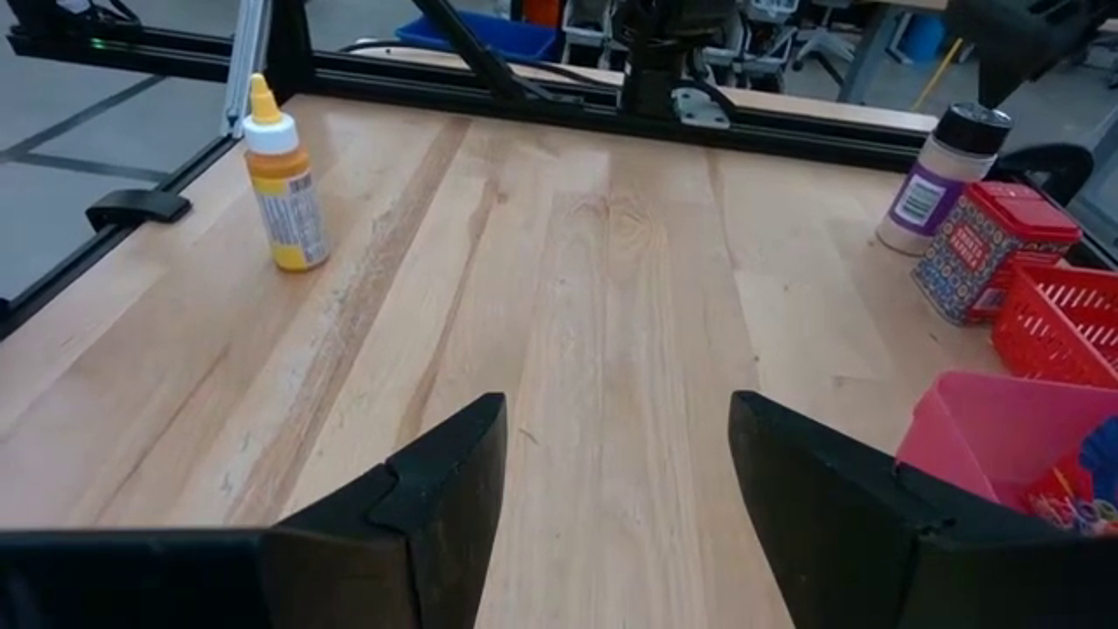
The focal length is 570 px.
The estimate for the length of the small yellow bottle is 0.116 m.
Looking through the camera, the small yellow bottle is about 0.318 m away.
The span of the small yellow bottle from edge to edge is 0.032 m.
